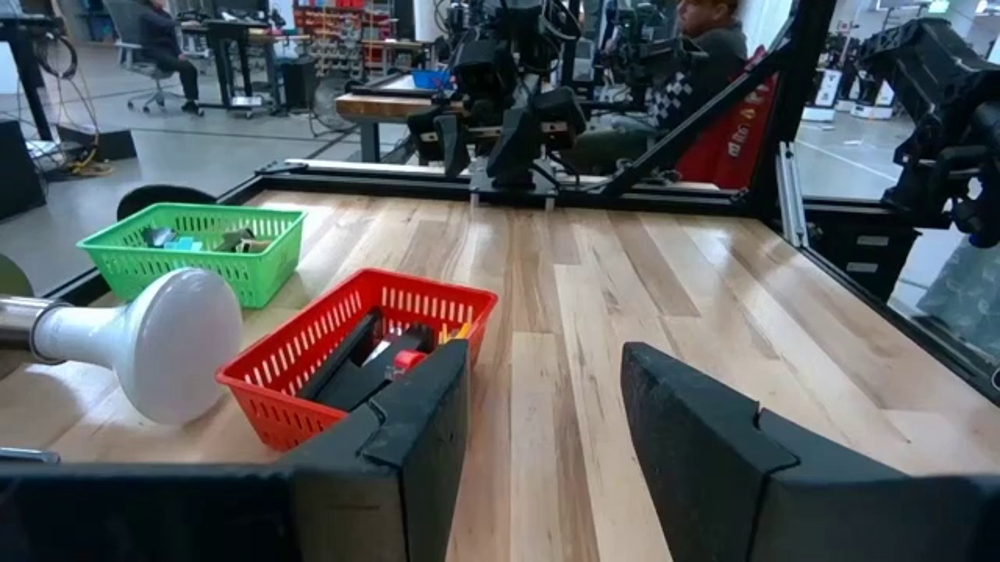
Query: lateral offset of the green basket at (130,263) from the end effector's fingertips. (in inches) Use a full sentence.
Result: With respect to the gripper tips, the lateral displacement of the green basket at (130,263) is 12.8 in to the left.
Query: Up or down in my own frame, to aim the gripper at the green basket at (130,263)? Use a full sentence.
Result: In gripper coordinates, pointing straight at the green basket at (130,263) requires the gripper to move down.
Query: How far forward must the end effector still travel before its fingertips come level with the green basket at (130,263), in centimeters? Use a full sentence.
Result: Measured along the approach axis, the fingertips are short of the green basket at (130,263) by 30.2 cm.
